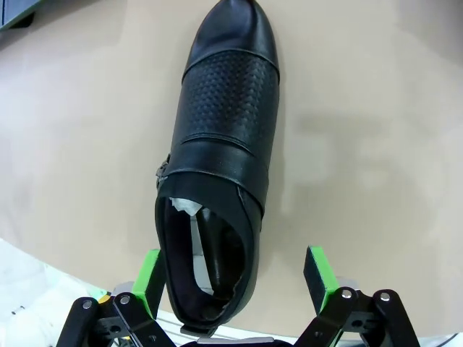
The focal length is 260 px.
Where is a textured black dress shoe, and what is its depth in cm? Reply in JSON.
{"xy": [213, 184], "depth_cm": 14.9}
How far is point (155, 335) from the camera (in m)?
0.075
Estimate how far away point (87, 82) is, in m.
0.270
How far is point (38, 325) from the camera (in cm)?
36.7
